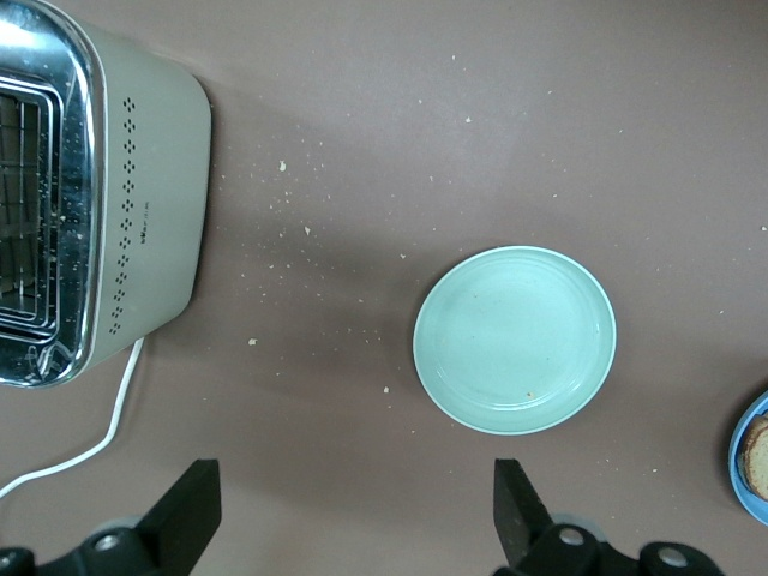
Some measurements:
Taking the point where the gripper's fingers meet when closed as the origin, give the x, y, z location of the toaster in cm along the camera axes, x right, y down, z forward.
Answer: (-16.1, -16.6, 11.5)
